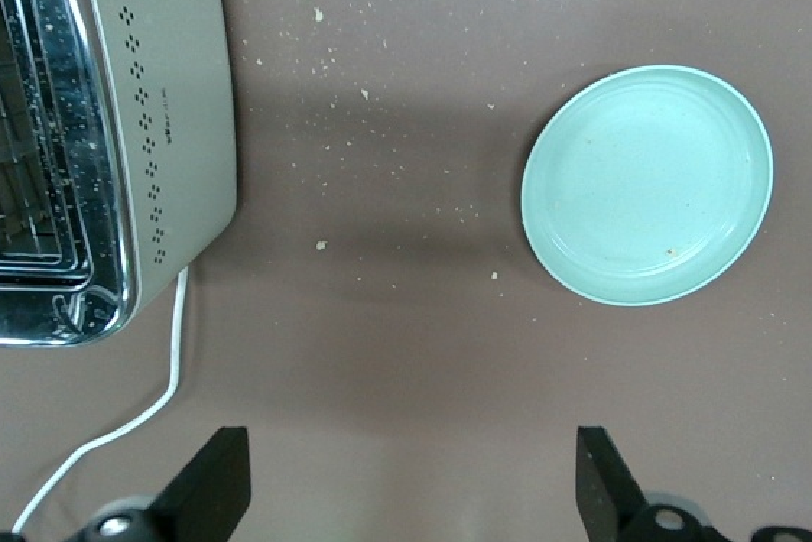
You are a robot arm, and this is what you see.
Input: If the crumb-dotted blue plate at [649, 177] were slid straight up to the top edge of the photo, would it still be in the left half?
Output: no
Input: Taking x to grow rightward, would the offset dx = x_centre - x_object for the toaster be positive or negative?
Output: positive
